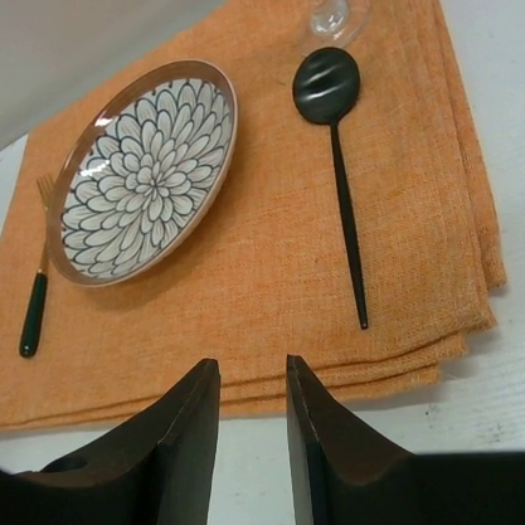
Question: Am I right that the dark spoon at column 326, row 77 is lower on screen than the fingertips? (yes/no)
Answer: no

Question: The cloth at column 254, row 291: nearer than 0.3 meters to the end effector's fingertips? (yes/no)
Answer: yes

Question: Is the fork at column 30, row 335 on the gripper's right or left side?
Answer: left

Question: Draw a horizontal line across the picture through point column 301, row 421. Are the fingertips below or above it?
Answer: above

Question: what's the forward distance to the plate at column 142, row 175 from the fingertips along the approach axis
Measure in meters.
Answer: about 0.283 meters

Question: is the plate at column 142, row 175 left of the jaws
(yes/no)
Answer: yes

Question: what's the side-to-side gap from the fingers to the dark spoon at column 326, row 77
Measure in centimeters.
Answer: right by 4.5 centimeters

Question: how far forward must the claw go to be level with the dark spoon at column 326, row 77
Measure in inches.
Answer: about 9.8 inches

